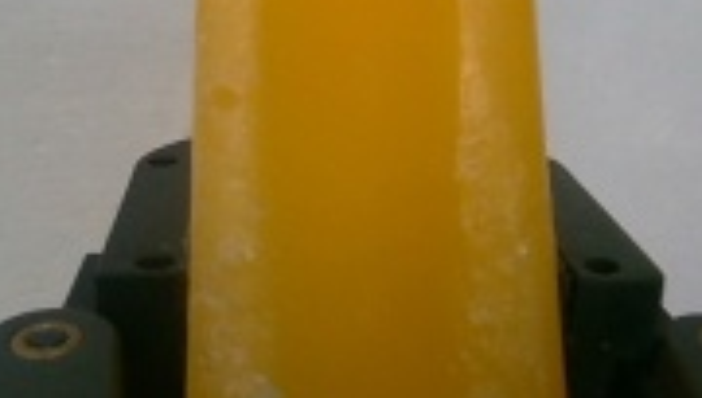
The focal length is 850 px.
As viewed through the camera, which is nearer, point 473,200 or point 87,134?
point 473,200

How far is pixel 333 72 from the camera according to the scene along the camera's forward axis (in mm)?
78

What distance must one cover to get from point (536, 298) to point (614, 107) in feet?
0.28

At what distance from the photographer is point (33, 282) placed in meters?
0.13

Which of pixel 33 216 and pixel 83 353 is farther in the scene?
pixel 33 216

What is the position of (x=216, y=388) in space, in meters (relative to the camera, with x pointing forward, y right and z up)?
(0.070, -0.011, -0.016)

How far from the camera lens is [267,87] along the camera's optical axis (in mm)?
77

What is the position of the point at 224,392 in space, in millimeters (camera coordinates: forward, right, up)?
(70, -11, -16)

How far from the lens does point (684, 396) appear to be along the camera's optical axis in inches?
2.92

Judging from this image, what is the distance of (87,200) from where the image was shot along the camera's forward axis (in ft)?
0.43

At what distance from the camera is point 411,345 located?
2.83 inches

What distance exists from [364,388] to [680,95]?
0.11 metres

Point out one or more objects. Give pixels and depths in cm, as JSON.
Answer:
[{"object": "yellow block", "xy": [368, 232], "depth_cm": 7.4}]

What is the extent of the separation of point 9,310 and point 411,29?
0.08 meters

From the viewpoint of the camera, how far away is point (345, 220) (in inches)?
2.93

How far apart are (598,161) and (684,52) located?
1.07 inches

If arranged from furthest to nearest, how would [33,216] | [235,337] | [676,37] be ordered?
[676,37] > [33,216] > [235,337]

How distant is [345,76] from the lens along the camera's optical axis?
78 millimetres
